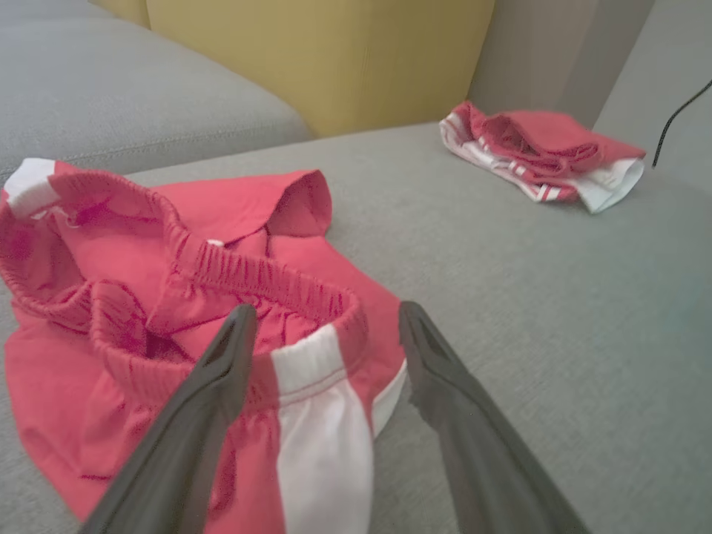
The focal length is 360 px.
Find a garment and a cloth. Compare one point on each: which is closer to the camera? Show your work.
Garment: pixel (128, 262), depth ~ 16.2 cm
Cloth: pixel (534, 147), depth ~ 33.9 cm
Compare the depths: 16.2 < 33.9
Answer: garment
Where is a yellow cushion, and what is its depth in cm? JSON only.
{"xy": [366, 61], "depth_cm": 55.0}
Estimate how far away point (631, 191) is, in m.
0.36
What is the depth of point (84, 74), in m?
0.56
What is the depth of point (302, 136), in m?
0.61
